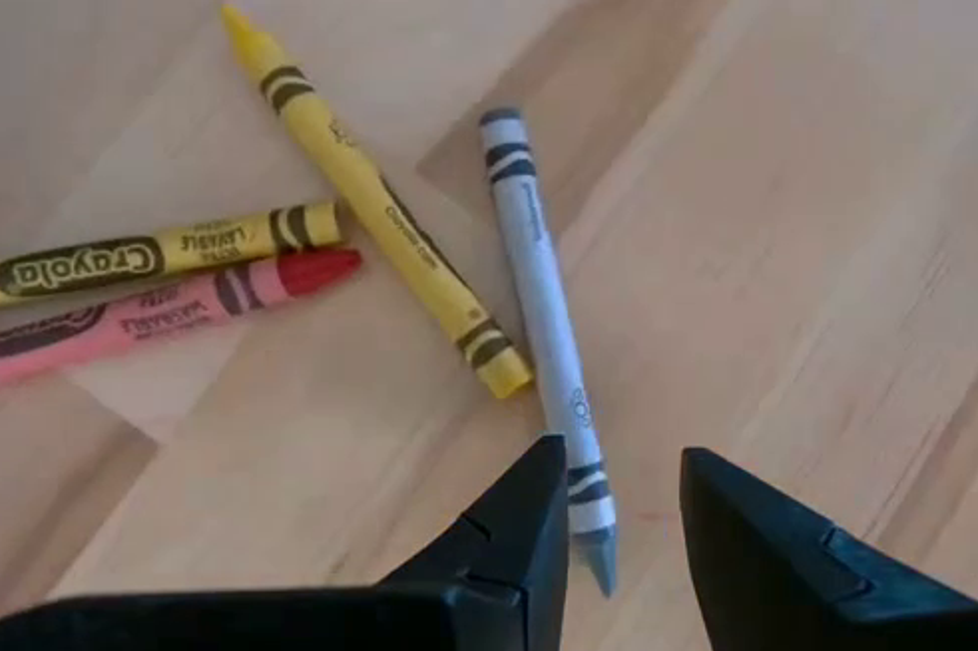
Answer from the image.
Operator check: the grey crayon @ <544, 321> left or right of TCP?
Left
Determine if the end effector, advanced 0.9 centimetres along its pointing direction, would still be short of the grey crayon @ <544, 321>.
Yes
